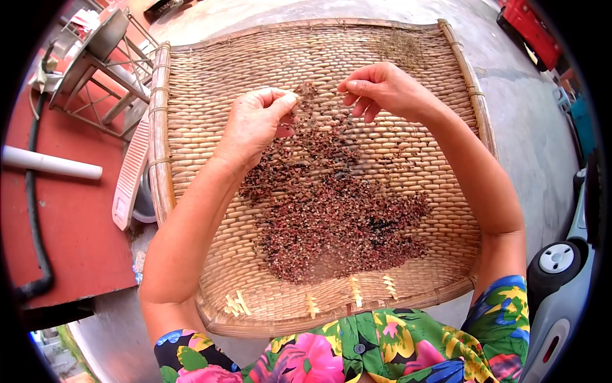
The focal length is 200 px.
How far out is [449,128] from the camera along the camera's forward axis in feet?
0.50

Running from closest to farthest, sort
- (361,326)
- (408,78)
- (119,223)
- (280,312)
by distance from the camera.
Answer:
(408,78) → (361,326) → (280,312) → (119,223)

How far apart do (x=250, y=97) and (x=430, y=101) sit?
19.5 cm

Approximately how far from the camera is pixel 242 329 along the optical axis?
24.9 cm

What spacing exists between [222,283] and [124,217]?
0.84 metres

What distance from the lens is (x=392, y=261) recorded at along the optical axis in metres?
0.35

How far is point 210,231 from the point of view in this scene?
0.20m

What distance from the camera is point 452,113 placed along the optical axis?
15.2 centimetres

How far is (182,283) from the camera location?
0.618 ft

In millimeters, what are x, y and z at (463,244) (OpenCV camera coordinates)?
(304, 84, 267)

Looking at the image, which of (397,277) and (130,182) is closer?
(397,277)

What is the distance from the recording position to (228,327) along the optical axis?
246 millimetres

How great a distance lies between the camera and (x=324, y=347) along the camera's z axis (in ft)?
0.66

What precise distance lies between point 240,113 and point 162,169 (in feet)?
0.53

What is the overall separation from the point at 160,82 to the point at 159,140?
12.0 centimetres

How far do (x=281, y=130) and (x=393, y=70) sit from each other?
161 mm

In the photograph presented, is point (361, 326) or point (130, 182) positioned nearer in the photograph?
point (361, 326)

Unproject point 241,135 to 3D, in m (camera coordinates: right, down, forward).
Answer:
(-0.058, -0.062, 0.178)

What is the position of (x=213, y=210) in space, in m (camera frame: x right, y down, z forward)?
(-0.091, 0.012, 0.190)

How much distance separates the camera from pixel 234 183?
200 millimetres

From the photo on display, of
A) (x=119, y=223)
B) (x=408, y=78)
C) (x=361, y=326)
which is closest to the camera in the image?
(x=408, y=78)

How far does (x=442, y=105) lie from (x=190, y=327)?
1.246 ft
